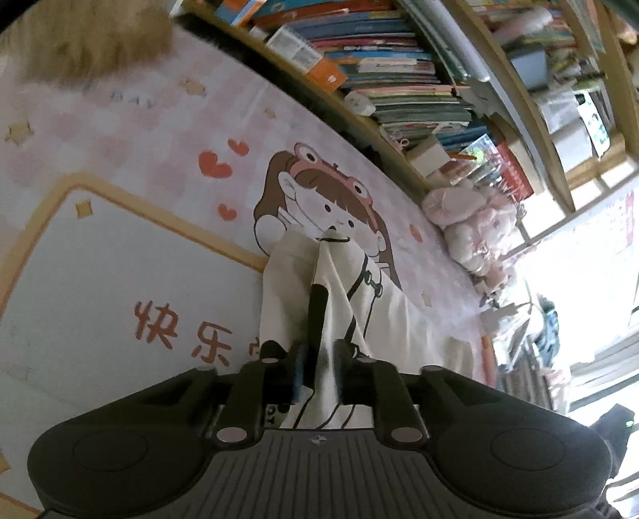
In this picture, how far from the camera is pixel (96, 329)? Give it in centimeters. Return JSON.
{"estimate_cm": 12.3}
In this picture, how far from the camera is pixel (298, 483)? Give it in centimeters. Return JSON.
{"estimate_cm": 4.6}
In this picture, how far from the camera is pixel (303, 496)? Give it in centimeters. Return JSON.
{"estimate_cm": 4.2}
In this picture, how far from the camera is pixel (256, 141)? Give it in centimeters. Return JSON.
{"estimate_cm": 29.7}
